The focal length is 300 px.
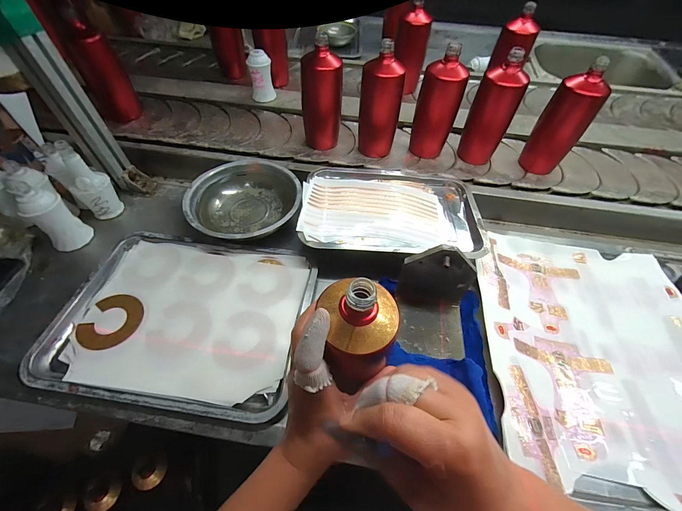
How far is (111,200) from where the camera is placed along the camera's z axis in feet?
1.79

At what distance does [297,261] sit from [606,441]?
1.514 ft

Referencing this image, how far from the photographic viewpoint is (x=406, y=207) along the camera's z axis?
536mm

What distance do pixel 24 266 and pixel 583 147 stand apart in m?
1.13

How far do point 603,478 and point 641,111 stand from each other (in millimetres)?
986

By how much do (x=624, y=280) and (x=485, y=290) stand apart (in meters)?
0.26

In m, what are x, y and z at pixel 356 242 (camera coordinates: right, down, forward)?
(0.024, -0.021, 0.471)

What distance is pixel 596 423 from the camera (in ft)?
1.21

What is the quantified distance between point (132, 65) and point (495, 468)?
4.018ft

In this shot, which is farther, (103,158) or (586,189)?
(586,189)

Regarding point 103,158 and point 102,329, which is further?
point 103,158

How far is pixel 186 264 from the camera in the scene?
0.49m

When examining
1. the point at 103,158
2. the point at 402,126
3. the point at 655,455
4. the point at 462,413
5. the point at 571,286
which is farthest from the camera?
the point at 402,126

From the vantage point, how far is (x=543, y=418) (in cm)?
36.3

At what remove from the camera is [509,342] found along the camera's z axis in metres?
0.41

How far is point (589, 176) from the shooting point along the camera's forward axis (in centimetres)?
64.8

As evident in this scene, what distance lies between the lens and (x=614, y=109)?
83.3cm

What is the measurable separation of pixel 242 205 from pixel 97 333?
0.30m

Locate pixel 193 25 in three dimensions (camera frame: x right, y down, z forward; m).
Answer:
(-0.535, -0.836, 1.090)

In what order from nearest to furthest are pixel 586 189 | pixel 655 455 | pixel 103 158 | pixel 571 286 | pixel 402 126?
1. pixel 655 455
2. pixel 571 286
3. pixel 103 158
4. pixel 586 189
5. pixel 402 126

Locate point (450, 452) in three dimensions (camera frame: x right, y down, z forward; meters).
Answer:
(0.062, 0.111, 0.168)

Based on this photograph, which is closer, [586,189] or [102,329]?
[102,329]

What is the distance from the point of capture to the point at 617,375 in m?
0.41
